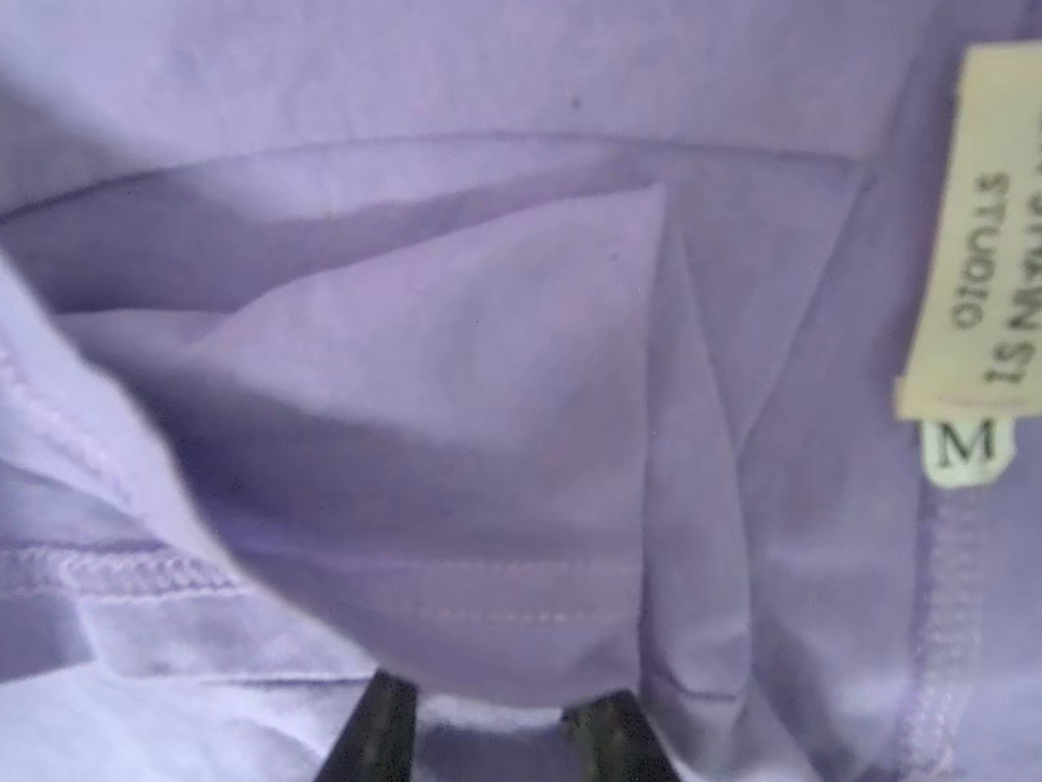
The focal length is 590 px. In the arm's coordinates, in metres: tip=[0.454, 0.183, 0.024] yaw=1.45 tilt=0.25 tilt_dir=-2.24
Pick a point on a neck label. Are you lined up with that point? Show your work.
Neck label: pixel (1020, 239)
Spot straight below the gripper: (482, 683)
Error right in the image ≈ 0.059 m
Error up in the image ≈ 0.069 m
Image right, in the arm's axes = (cos(yaw), sin(yaw)) = (cos(1.45), sin(1.45)) = (0.121, 0.993)
Image up, in the arm's axes = (-sin(yaw), cos(yaw)) = (-0.993, 0.121)
Move = error right × image right + error up × image up = 0.059 × (0.121, 0.993) + 0.069 × (-0.993, 0.121) = (-0.061, 0.067) m
New position = tip + move = (0.454, 0.183) + (-0.061, 0.067) = (0.393, 0.250) m
Distance to move = √((-0.061)² + 0.067²) = 0.091 m
Lined up (within 0.02 m)? 0.091 ≥ 0.02, so no
